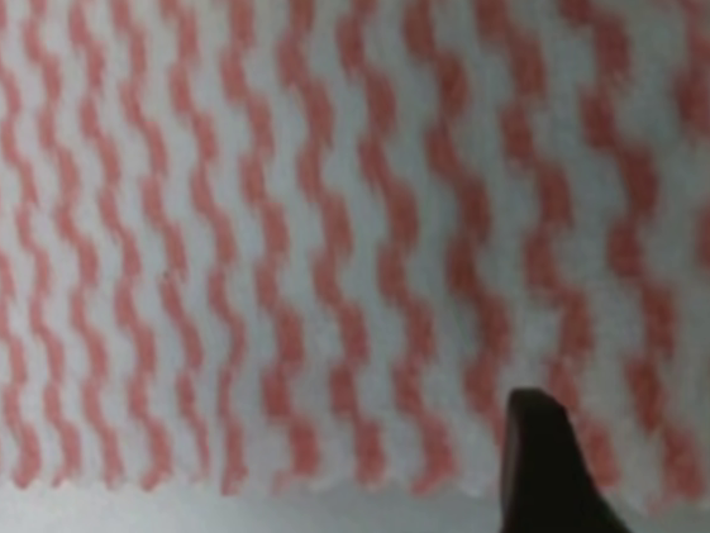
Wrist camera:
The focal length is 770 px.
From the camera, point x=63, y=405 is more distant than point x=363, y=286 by 1.5 inches.
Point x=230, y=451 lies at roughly 6.7 inches from the camera.
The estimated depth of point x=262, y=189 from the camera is 6.3 inches.
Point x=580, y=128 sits 5.2 inches from the camera.
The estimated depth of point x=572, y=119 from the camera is 5.2 inches.
